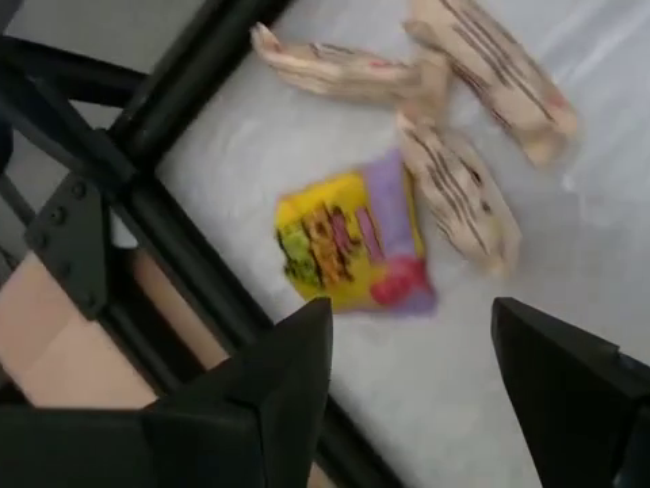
<question>Tap the packet at x=348, y=237 on its left side, camera view. Does the packet at x=348, y=237 end up farther or closer, relative to the tan sweet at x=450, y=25? Return JSON.</question>
<answer>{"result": "closer"}</answer>
<question>From which side should air be blown at the tan sweet to move it away from the photo's middle, left or right? Return JSON.</question>
<answer>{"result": "left"}</answer>
